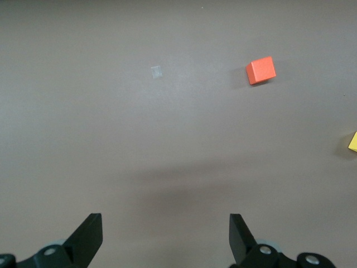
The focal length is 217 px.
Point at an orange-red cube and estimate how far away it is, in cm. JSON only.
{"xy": [261, 70], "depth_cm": 50.7}
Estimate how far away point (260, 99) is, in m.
0.56
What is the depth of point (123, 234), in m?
0.60
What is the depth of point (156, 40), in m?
0.55
